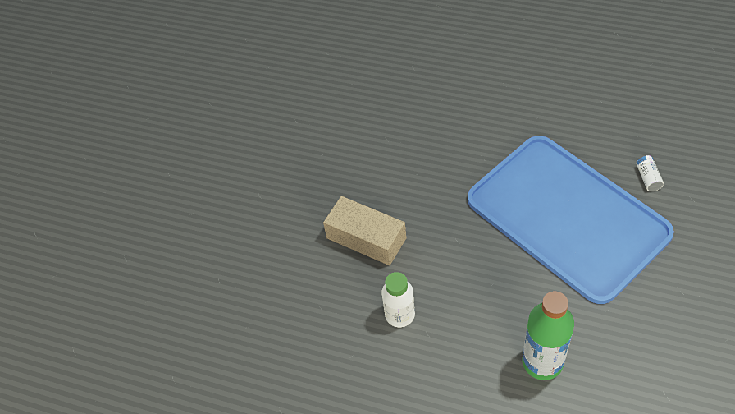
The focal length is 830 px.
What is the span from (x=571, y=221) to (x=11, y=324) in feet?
2.79

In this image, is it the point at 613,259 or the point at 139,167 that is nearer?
the point at 613,259

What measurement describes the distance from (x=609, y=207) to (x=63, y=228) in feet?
2.81

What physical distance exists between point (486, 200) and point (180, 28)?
27.05 inches

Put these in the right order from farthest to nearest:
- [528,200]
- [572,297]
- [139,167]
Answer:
[139,167] → [528,200] → [572,297]

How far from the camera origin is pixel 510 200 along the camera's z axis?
1.29 m

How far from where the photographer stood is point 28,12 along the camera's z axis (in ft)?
5.37

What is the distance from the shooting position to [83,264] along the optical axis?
1.29 meters

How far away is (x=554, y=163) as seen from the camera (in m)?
1.32

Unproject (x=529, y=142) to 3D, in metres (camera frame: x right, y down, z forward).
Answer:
(0.260, -0.103, 1.340)

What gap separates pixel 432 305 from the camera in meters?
1.20

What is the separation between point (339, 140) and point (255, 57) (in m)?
0.26

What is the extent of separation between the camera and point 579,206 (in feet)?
4.17

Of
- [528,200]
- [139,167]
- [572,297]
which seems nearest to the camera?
[572,297]

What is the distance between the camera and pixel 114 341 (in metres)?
1.21

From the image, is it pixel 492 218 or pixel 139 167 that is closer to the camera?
pixel 492 218

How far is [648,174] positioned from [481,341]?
1.224 feet

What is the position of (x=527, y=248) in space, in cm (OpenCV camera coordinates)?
(23.6, 6.1, 123.0)

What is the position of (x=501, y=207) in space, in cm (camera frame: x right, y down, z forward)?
(20.6, 0.1, 128.3)

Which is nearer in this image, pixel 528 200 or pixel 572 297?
pixel 572 297

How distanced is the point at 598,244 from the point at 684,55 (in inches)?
16.64

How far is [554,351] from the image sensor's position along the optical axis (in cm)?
105.1

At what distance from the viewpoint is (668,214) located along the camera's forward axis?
1254 mm
